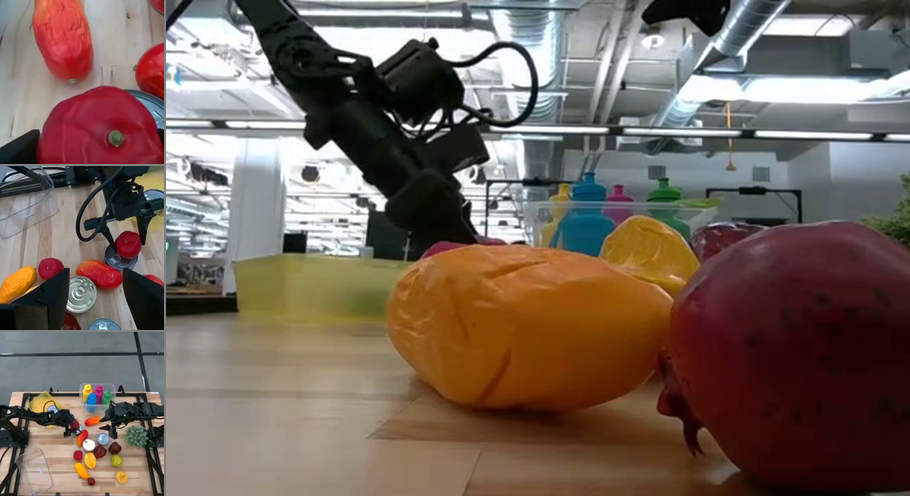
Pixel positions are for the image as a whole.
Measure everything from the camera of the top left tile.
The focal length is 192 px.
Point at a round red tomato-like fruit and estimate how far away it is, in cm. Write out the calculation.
Pixel: (103, 146)
Edges: (38, 147), (163, 147)
Size in the image = 163 - 38 = 125 px
True size ≈ 5.5 cm
Distance = focal length * true size / size in the image = 192 * 5.5 / 125 = 8.4 cm
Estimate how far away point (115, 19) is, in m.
0.224
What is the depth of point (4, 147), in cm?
7.9
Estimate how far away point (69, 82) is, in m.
0.180
